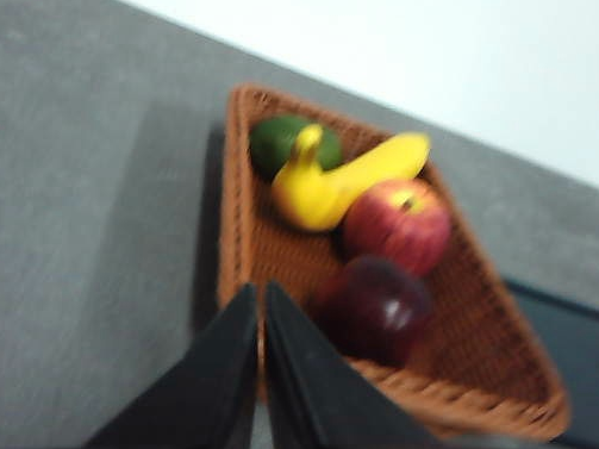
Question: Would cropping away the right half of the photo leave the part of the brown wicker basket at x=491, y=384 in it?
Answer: no

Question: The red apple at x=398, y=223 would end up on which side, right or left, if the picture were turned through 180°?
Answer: left

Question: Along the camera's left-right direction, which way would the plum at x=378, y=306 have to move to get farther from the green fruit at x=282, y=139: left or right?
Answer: right

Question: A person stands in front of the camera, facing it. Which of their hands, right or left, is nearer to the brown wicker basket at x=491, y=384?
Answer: left

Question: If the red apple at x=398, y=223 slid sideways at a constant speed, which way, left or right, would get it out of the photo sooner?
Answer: right

